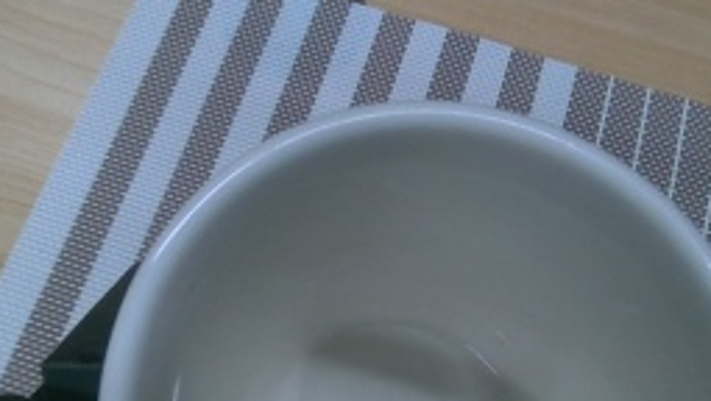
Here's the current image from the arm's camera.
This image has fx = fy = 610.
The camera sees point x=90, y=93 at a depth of 205 millimeters.
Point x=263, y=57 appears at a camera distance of 211 millimeters.
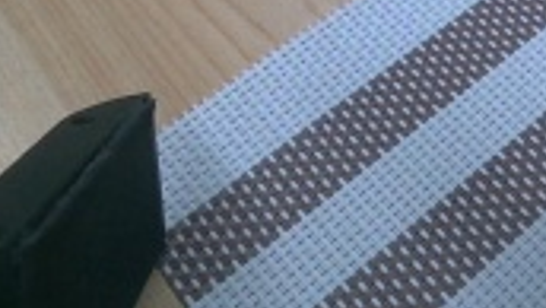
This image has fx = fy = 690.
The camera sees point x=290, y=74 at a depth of 118 millimeters.
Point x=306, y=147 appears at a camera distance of 112 millimeters.
